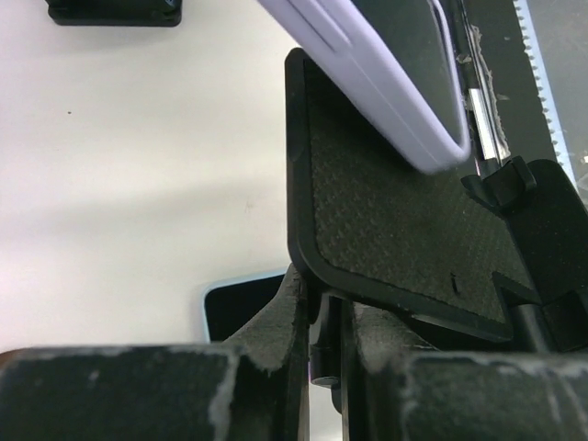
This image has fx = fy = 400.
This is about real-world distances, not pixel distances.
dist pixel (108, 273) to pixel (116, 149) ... 11 cm
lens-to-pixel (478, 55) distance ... 36 cm
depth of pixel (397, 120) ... 8 cm
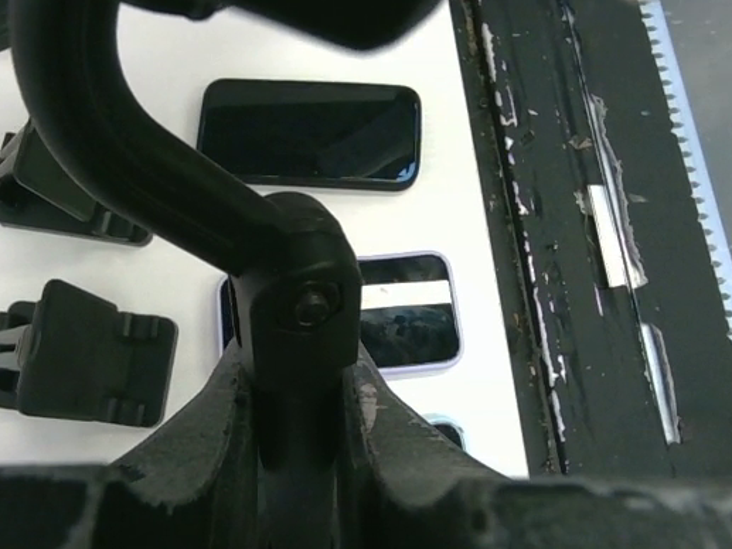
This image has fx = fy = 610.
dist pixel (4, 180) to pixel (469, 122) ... 31 cm
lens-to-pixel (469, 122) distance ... 43 cm
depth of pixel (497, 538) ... 3 cm
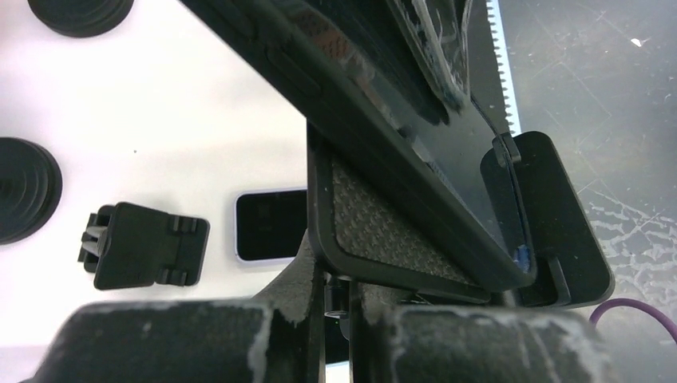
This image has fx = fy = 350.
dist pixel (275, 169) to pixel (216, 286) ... 14 cm
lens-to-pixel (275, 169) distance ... 38 cm
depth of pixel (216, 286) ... 35 cm
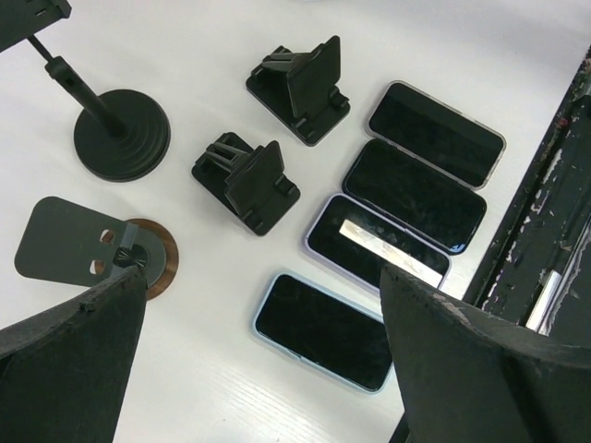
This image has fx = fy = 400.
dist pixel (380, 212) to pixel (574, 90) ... 28 cm
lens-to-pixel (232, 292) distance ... 43 cm
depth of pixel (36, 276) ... 30 cm
